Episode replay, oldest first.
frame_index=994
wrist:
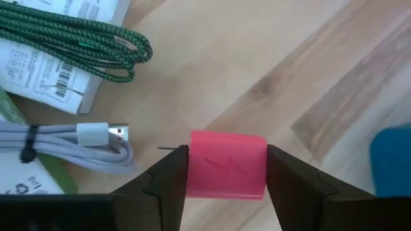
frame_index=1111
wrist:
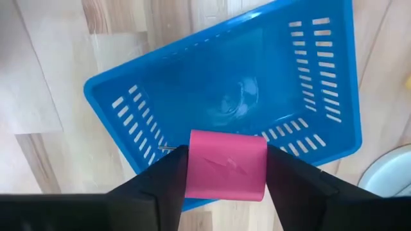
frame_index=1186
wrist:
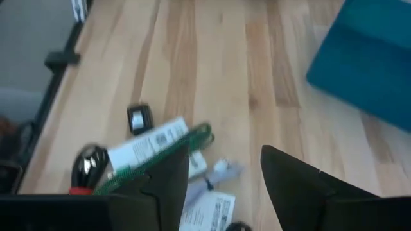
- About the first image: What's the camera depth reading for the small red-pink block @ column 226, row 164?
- 3.9 inches
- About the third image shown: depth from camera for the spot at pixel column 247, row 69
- 14.2 inches
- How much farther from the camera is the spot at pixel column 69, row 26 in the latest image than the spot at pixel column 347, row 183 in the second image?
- 13.5 inches
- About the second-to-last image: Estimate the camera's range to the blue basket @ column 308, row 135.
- 6.7 inches
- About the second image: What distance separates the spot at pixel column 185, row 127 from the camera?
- 7.5 inches
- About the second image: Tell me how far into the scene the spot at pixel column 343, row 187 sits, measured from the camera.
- 2.5 inches
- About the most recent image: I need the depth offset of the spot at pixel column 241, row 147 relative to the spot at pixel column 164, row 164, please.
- 8.9 inches
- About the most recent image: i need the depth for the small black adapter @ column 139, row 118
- 11.4 inches
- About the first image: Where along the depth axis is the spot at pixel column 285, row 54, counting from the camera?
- 6.3 inches
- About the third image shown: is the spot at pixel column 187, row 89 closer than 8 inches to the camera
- nope
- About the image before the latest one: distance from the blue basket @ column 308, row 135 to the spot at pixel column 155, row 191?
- 5.8 inches
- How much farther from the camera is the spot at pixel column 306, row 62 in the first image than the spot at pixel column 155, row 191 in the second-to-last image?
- 4.0 inches
